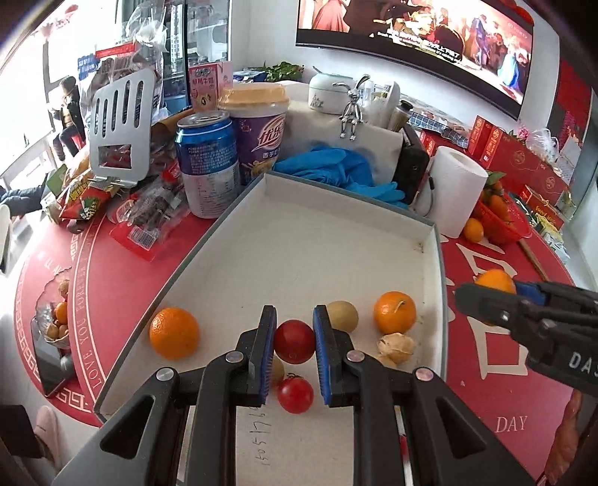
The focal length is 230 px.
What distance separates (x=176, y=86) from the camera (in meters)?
1.54

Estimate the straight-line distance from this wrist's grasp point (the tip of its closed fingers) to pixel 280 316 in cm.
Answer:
5.0

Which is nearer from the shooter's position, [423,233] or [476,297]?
[476,297]

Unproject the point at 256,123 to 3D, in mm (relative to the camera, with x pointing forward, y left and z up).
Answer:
(210, 38, 137)

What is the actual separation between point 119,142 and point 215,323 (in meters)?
0.24

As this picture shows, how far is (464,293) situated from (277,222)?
0.632 feet

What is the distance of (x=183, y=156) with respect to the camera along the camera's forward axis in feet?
0.62

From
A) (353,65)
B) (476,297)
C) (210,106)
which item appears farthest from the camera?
(353,65)

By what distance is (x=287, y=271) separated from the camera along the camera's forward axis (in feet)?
0.68

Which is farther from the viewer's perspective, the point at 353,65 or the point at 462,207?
the point at 353,65

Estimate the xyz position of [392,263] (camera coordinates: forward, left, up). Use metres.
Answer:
(0.221, -0.102, -0.008)

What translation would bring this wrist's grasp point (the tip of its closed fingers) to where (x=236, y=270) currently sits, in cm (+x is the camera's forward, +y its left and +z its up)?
(7.2, 5.1, 2.2)

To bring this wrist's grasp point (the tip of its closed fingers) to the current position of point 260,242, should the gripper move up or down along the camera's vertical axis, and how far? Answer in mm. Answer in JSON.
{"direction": "up", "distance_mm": 47}

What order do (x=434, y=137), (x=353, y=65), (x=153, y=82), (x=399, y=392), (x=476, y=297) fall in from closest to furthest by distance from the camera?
(x=399, y=392)
(x=476, y=297)
(x=153, y=82)
(x=434, y=137)
(x=353, y=65)

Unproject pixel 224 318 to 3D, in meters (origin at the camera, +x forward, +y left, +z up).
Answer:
(0.172, 0.055, -0.050)

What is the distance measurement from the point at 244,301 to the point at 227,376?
11.6 cm

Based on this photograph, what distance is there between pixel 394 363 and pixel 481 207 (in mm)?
270

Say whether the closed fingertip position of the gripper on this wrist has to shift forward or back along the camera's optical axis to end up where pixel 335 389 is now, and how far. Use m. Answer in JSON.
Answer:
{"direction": "back", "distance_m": 0.063}

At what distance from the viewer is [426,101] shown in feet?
4.13

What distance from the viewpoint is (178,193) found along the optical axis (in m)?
0.25

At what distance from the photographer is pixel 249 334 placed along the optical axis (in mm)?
97

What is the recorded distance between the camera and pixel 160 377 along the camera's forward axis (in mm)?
63

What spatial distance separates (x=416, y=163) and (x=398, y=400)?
27.5 centimetres

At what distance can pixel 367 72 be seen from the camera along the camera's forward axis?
4.201ft

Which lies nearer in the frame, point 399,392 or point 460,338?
point 399,392

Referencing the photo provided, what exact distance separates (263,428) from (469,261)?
297mm

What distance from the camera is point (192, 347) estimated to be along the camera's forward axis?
139 millimetres
